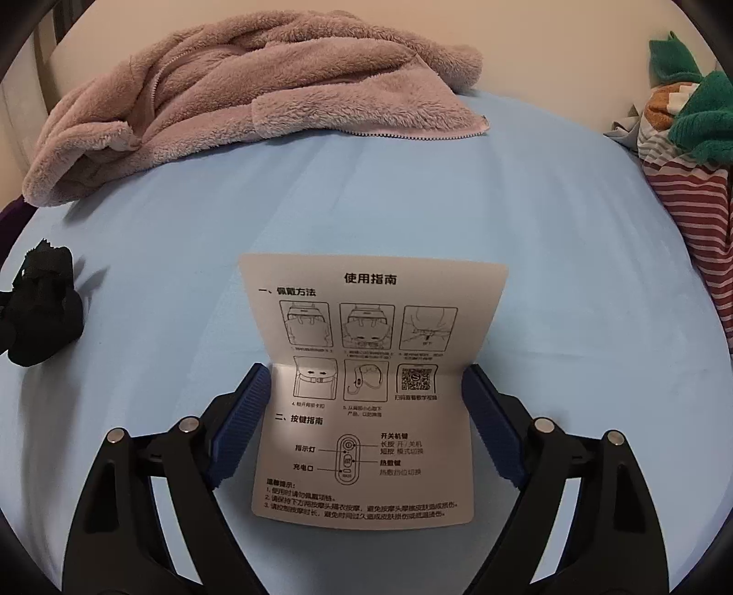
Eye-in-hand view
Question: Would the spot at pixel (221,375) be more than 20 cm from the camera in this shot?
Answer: no

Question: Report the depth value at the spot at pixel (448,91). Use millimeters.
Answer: approximately 221 mm

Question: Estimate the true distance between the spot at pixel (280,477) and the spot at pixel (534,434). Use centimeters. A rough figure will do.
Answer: approximately 9 cm

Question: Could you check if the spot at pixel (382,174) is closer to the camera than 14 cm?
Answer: no

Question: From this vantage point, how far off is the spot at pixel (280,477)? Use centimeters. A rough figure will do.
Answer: approximately 9 cm

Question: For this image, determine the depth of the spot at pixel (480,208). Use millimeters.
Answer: approximately 171 mm

